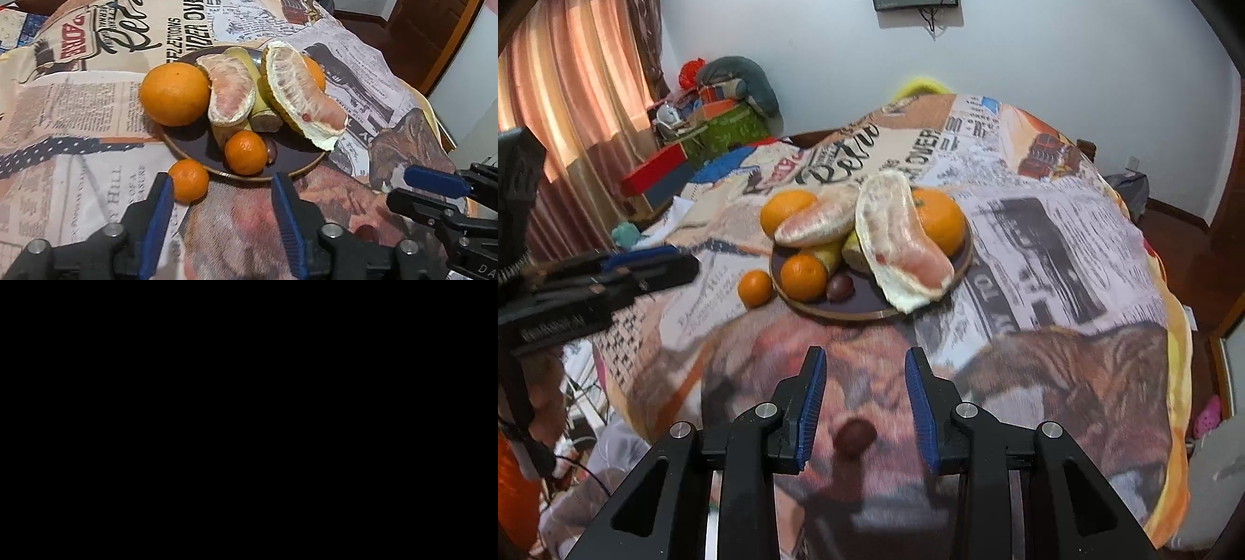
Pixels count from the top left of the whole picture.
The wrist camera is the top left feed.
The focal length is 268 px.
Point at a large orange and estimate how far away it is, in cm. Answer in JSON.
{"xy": [176, 93], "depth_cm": 22.0}
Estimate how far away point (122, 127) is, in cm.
24.5
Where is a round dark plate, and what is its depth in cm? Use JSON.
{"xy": [293, 162], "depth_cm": 24.0}
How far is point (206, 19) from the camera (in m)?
0.48
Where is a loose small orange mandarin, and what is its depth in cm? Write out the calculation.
Pixel: (189, 180)
Opposite edges: (185, 159), (195, 202)
Apparent size = sqrt((195 - 185)^2 + (202 - 159)^2) = 44 px
Actual size ≈ 3.4 cm
Distance = focal length * actual size / apparent size = 268 * 3.4 / 44 = 20.7 cm
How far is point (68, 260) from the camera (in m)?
0.06
